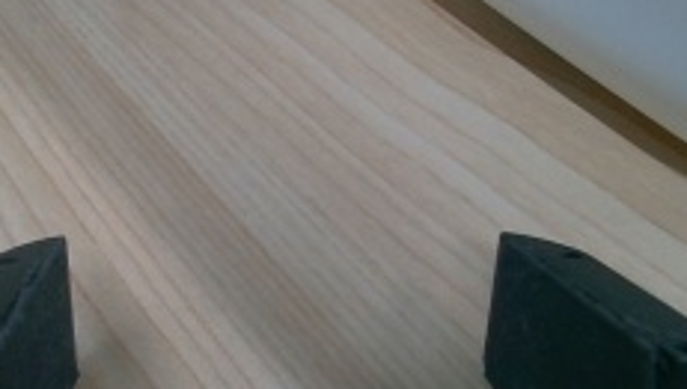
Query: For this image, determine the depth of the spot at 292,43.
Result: It's about 144 millimeters away.
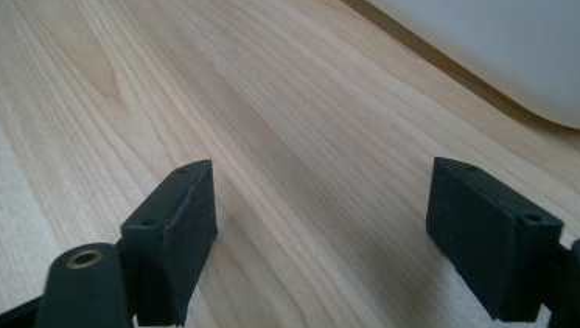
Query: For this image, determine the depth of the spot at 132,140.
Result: It's about 122 millimeters away.
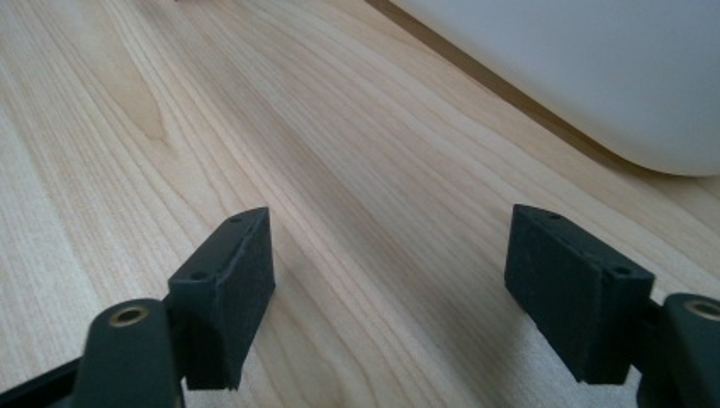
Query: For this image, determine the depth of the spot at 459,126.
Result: It's about 134 millimeters away.
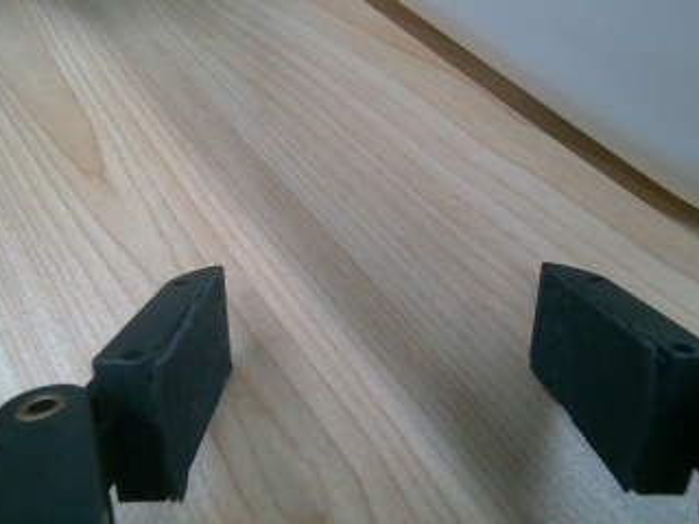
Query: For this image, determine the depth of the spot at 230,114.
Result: It's about 143 millimeters away.
